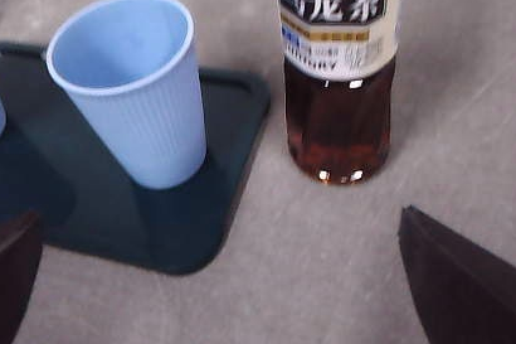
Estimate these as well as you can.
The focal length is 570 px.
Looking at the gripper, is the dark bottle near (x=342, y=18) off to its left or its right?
I'm going with right.
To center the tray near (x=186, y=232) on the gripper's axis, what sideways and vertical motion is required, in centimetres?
Go 2.1 centimetres left and 13.3 centimetres down.
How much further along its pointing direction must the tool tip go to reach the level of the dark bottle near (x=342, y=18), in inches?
Close to 5.8 inches.
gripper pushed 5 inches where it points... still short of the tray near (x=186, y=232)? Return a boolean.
True
